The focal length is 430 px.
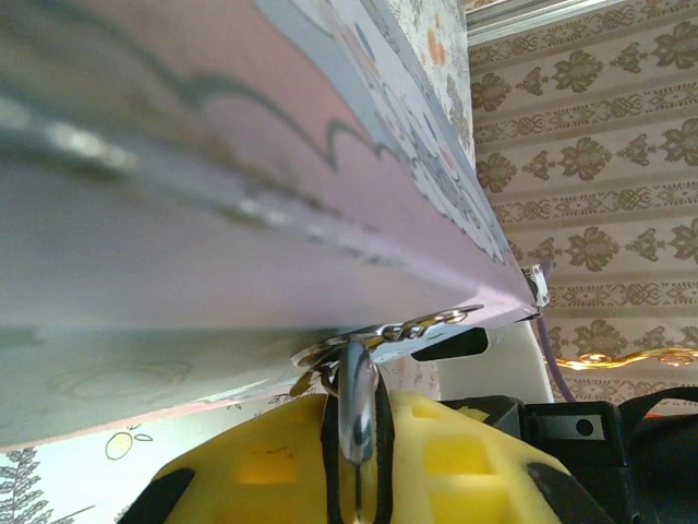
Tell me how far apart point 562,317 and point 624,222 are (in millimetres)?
167

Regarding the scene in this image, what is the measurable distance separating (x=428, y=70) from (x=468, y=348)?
1.244 ft

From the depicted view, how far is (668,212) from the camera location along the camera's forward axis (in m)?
0.601

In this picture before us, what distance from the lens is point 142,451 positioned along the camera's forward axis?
135 mm

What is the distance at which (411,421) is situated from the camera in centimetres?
7.7

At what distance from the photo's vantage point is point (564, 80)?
67.2cm

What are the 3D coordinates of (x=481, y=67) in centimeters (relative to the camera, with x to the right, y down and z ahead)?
(22.4, -34.1, 73.6)

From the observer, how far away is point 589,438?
0.522 ft

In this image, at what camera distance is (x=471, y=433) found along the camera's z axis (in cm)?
7.2

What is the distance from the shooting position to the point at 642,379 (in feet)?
1.980

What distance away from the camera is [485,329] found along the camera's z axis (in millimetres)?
183

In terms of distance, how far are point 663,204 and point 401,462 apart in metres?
0.704

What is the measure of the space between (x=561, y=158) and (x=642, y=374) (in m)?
0.343

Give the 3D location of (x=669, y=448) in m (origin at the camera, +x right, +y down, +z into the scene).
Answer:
(0.141, 0.082, 0.187)

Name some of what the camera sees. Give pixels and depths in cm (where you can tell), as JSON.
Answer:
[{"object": "metal shackle", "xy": [357, 407], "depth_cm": 7.0}, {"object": "small metal ring", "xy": [327, 350]}]

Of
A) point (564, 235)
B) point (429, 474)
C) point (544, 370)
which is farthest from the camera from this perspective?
point (564, 235)

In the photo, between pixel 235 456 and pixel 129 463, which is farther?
pixel 129 463

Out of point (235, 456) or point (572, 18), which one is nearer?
point (235, 456)
